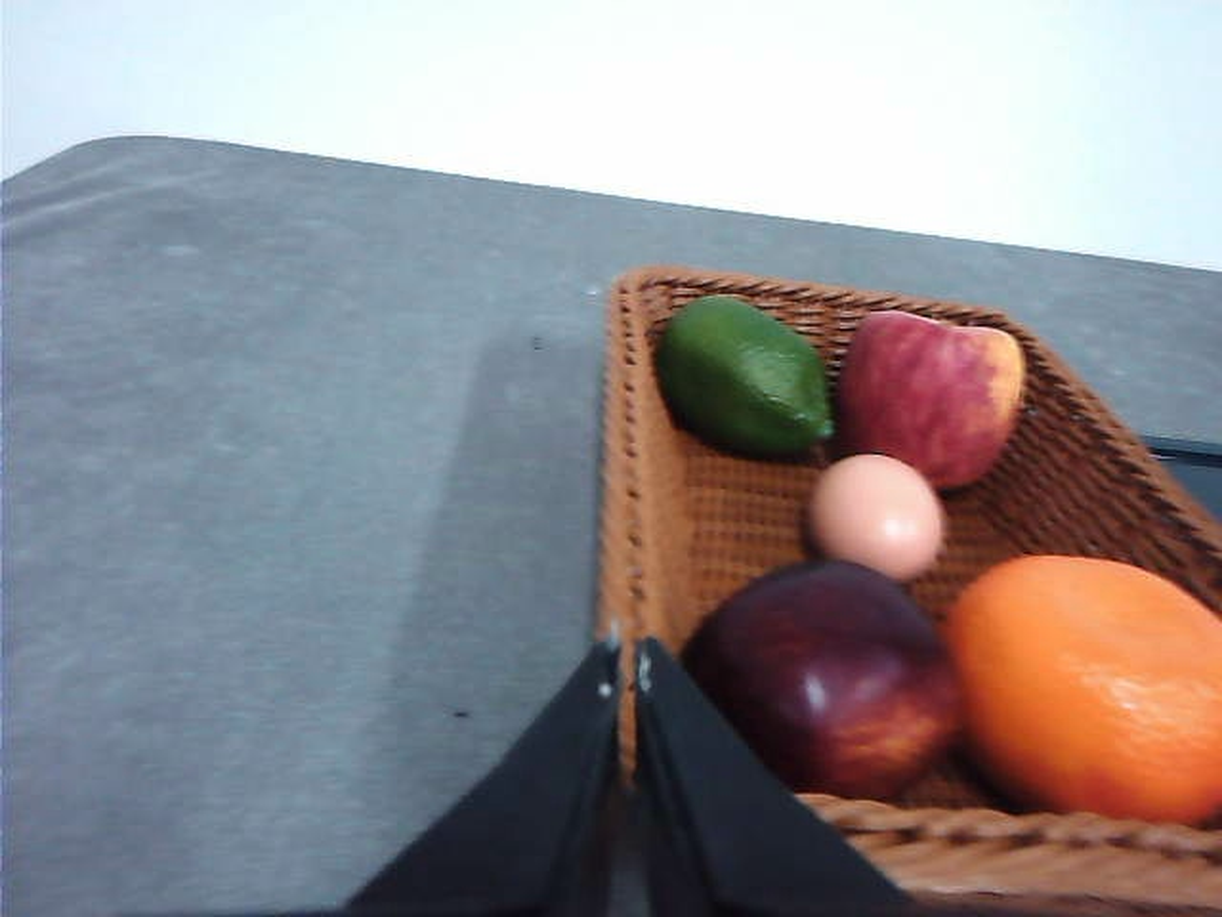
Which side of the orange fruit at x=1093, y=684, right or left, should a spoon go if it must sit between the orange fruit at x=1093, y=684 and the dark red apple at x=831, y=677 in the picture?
Left.
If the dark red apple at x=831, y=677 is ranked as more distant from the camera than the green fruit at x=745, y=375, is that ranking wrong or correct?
Wrong.
